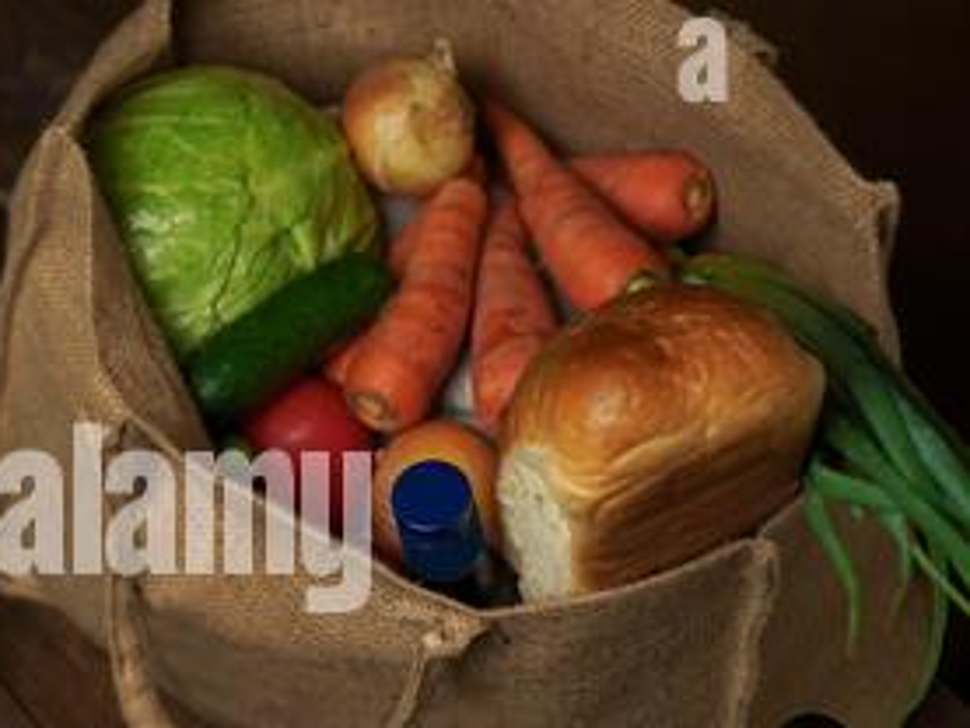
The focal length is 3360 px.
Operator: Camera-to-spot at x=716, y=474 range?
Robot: 1.52 meters
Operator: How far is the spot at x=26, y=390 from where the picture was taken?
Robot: 1.69 meters
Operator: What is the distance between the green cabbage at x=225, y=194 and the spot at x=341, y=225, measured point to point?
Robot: 0.07 meters
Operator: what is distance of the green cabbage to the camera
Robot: 1.71 meters
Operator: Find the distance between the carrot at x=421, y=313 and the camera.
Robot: 1.69 meters
